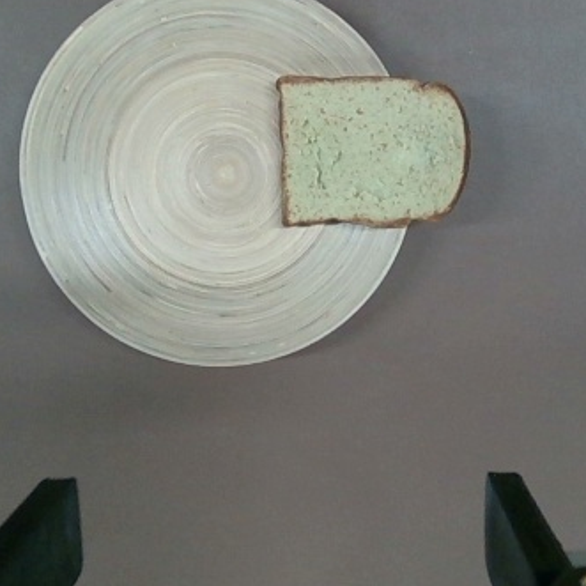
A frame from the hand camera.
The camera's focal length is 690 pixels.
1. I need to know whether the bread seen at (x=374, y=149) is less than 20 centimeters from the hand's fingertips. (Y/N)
N
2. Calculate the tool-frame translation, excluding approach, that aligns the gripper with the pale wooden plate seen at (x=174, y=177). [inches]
left: 4.6 inches; up: 2.7 inches
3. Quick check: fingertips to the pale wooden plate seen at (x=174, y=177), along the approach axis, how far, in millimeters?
398 millimeters
